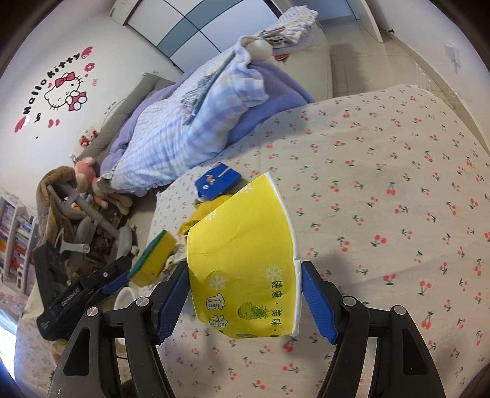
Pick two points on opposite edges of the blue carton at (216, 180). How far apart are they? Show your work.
Real size ≈ 7.7 cm
Opposite edges: (199, 196), (231, 168)
Size in pixels = √((231 − 199)² + (196 − 168)²) = 43 px
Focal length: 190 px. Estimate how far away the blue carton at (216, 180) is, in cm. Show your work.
Depth = focal length × real size / size in pixels = 190 × 7.7 / 43 = 34.0 cm
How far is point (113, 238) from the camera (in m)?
1.539
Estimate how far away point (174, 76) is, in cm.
202.4
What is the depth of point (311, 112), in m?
0.286
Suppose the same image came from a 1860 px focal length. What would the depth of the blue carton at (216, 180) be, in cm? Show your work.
Depth = focal length × real size / size in pixels = 1860 × 7.7 / 43 = 333.1 cm
